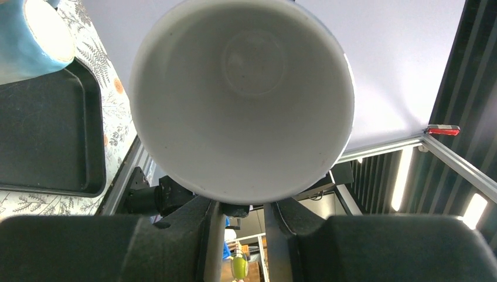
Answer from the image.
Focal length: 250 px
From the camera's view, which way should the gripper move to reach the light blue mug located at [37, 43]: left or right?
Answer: left
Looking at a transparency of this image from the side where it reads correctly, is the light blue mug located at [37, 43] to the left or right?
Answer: left
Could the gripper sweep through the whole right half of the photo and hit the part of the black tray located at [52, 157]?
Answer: no
